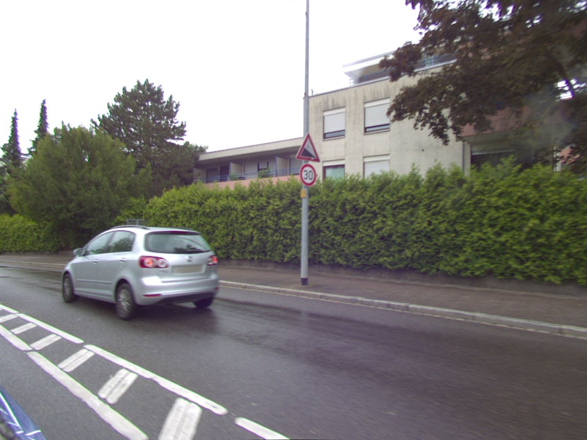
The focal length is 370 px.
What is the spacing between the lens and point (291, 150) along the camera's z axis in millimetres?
25792

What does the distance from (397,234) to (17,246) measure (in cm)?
3150

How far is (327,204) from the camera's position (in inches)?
441

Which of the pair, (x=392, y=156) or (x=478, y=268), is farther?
(x=392, y=156)

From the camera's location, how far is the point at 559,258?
24.9 ft

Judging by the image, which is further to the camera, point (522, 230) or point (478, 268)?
point (478, 268)

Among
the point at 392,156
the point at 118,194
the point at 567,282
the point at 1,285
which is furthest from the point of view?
the point at 118,194

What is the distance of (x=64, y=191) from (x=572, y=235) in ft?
73.0

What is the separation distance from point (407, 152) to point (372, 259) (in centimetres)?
882

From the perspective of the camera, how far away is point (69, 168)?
1914 centimetres

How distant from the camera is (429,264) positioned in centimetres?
936

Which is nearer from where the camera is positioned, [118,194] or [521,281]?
[521,281]

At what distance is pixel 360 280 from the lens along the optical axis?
1017 cm

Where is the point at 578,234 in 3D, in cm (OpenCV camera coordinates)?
(574, 29, 737)

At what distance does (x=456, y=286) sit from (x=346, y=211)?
361cm

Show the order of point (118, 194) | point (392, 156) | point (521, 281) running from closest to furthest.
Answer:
point (521, 281) < point (392, 156) < point (118, 194)

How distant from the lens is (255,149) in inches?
1063

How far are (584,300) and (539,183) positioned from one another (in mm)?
2423

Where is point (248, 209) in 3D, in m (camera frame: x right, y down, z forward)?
(-1.66, -0.38, 13.51)

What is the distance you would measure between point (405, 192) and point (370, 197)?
937mm

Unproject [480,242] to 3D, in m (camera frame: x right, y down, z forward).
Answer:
(4.33, 0.51, 8.44)

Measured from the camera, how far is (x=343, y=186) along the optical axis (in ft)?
37.5

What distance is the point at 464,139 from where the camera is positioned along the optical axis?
15861mm
